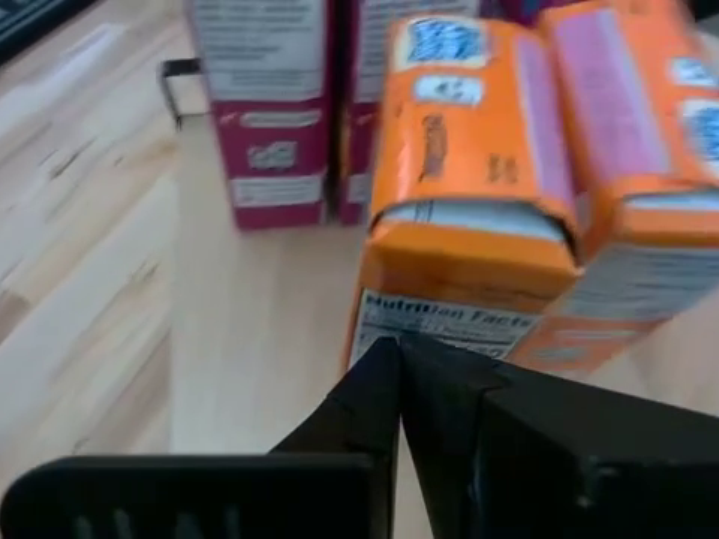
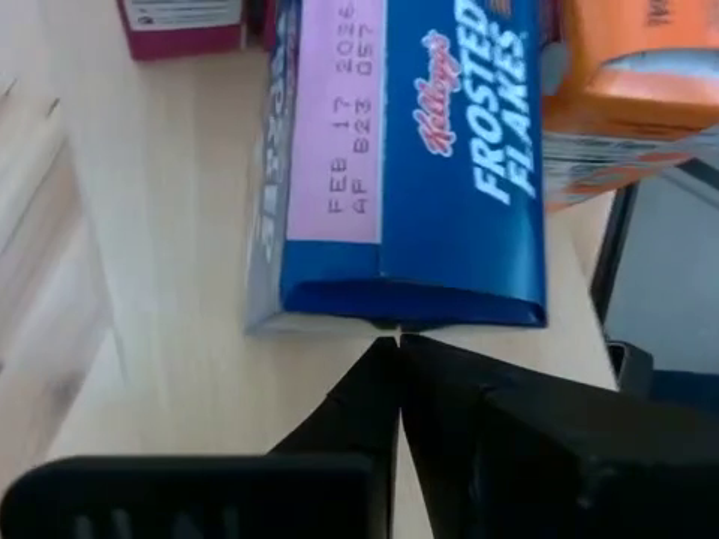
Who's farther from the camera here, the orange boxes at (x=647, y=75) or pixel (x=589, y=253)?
pixel (x=589, y=253)
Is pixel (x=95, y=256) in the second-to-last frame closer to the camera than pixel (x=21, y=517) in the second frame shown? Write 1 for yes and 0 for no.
0
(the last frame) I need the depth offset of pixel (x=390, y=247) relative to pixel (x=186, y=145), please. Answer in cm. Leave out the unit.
-11
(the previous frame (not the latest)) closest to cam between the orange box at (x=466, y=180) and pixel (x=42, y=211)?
orange box at (x=466, y=180)
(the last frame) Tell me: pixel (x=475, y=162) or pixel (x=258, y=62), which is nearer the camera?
pixel (x=475, y=162)
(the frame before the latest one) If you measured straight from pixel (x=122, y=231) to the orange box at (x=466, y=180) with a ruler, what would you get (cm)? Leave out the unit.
38
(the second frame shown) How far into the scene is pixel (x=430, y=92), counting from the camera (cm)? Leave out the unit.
8
